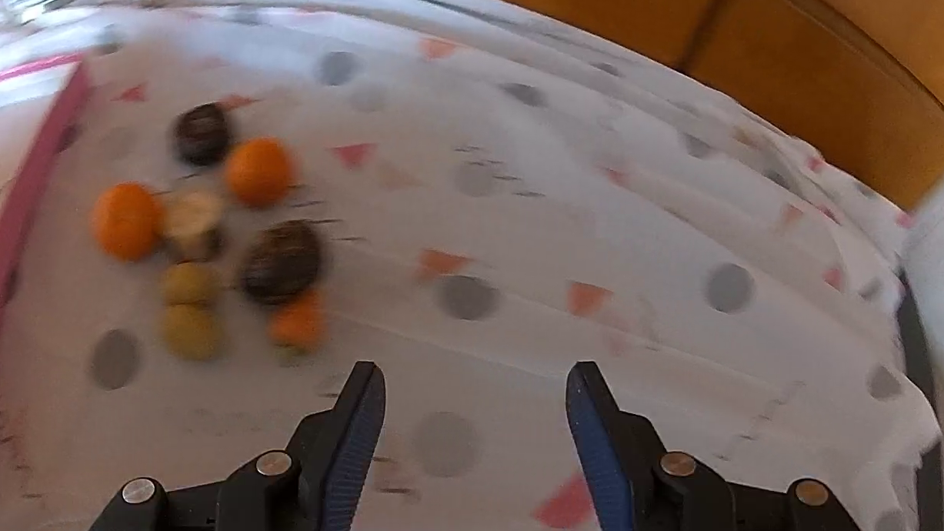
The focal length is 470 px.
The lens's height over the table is 8 inches.
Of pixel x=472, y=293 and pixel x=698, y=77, pixel x=472, y=293 is lower.
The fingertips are 3 inches off the table.
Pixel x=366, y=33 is 1 inch above the table.
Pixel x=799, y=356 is 1 inch above the table.
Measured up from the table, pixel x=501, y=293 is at 0 inches.
